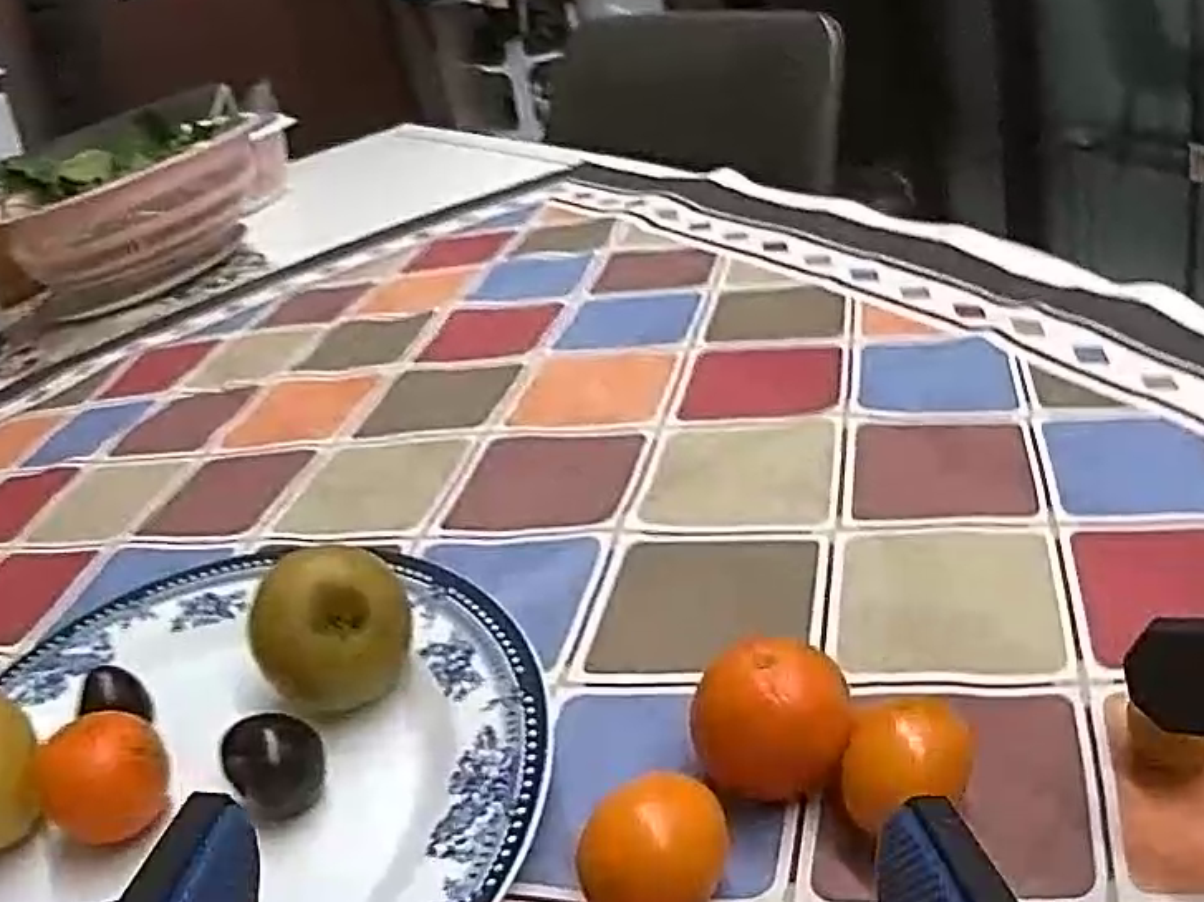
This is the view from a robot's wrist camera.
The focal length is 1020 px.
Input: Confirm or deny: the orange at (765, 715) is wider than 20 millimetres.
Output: Yes.
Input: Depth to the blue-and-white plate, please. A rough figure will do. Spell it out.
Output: Two hundred thirty-five millimetres.
